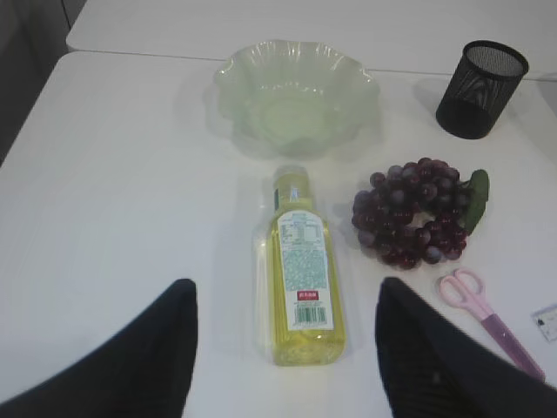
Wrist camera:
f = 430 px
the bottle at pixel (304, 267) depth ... 372mm
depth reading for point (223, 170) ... 519mm
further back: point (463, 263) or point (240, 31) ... Point (240, 31)
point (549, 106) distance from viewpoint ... 653mm
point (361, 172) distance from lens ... 536mm
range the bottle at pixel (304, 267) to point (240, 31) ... 486mm
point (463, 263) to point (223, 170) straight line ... 291mm
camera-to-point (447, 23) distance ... 787mm
